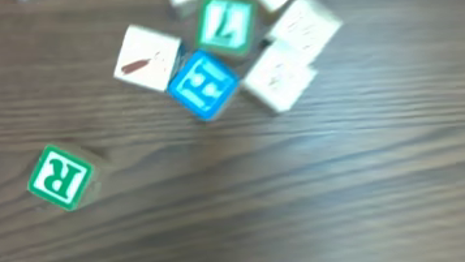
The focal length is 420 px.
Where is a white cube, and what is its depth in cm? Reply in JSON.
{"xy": [149, 58], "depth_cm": 24.0}
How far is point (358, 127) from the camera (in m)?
0.281
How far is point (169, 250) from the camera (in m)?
0.277
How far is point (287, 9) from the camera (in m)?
0.246
